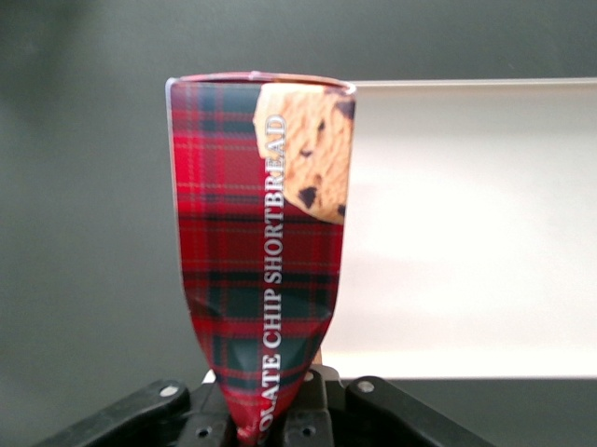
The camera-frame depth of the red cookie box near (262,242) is 9.1 cm.
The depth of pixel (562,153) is 30.1 cm.
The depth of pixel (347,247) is 31.2 cm.
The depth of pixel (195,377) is 33.7 cm.
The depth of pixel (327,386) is 12.0 cm.
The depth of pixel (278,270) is 9.3 cm.
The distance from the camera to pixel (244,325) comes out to 9.5 cm.
